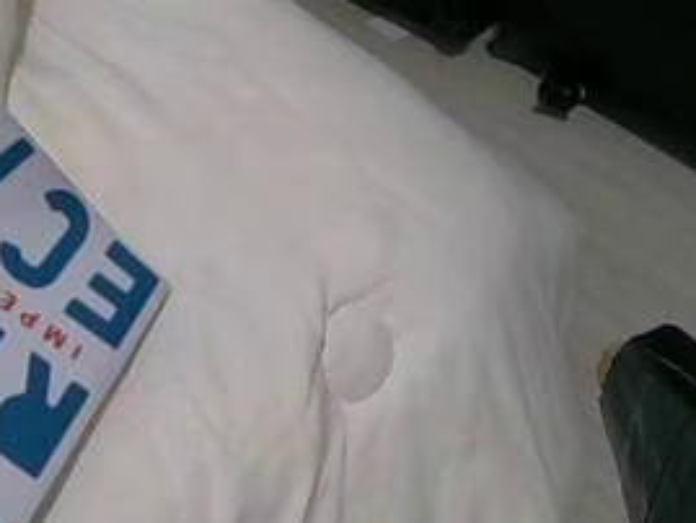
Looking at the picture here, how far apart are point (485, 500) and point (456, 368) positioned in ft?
0.187

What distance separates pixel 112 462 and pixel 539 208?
0.894ft

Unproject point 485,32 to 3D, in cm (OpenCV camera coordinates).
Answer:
(15.9, -27.3, 128.7)

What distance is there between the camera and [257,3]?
56.0 centimetres

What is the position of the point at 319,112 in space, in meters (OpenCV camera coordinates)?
(-0.014, -0.071, 0.505)

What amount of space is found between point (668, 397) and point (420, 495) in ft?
1.150

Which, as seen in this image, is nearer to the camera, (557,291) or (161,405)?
(161,405)

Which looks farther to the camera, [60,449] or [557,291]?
[557,291]

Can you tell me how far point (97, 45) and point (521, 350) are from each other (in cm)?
24.9

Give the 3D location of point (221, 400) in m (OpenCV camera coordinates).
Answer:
(-0.048, 0.052, 0.397)

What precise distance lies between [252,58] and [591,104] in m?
0.757

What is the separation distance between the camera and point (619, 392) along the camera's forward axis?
111mm

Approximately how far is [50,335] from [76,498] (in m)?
0.059

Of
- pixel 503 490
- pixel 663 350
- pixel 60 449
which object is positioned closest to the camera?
pixel 663 350

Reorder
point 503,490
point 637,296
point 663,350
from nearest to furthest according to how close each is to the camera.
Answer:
point 663,350
point 503,490
point 637,296

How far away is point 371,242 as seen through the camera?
0.458 m

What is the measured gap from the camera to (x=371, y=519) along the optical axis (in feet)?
1.400

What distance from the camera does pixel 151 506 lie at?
36.9 cm

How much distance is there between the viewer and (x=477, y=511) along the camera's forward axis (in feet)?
1.493

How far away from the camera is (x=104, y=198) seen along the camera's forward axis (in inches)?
17.16

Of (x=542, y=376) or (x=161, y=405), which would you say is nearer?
(x=161, y=405)

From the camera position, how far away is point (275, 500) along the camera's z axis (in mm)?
397

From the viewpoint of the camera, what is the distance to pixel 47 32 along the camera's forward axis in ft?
1.668
